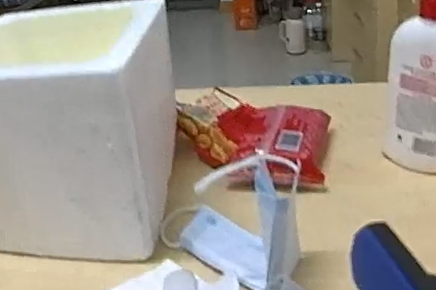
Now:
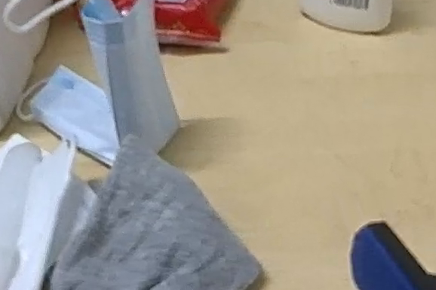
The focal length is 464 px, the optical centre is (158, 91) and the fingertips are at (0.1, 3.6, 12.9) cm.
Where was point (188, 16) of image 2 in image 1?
[301, 162]
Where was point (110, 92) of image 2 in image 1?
[270, 245]
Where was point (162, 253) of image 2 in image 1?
out of view
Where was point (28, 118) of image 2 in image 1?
[175, 246]
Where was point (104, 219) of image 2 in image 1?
out of view
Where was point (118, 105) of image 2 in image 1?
[274, 254]
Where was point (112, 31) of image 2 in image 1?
[279, 204]
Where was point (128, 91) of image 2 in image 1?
[282, 244]
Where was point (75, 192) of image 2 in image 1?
out of view
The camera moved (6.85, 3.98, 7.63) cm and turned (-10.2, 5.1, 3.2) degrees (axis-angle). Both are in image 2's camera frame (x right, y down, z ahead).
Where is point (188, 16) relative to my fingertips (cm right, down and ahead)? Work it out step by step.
In image 1: (301, 162)
Lens distortion: too large to triangulate
Estimated depth ≈ 32.4 cm
Right of the camera = (x − centre x) × depth / focal length = (188 − 158) × 32.4 / 464 = 2.1 cm
Down from the camera = (y − centre y) × depth / focal length = (16 − 91) × 32.4 / 464 = -5.2 cm
From the fingertips = (right, down, depth) − fingertips = (2.1, -5.2, 32.4) − (0.1, 3.6, 12.9) = (2.0, -8.8, 19.5) cm
If I closed now, would that point be between the fingertips? no
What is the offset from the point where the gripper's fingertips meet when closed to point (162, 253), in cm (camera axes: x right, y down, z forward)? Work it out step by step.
In image 1: out of view, so can't triangulate
Estimated depth ≈ 16.6 cm
Right of the camera ≈ 0.1 cm
Down from the camera ≈ 6.1 cm
From the fingertips = (right, down, depth) − fingertips = (0.1, 6.1, 16.6) − (0.1, 3.6, 12.9) = (0.0, 2.5, 3.7) cm
If I closed now, would that point be between the fingertips? no
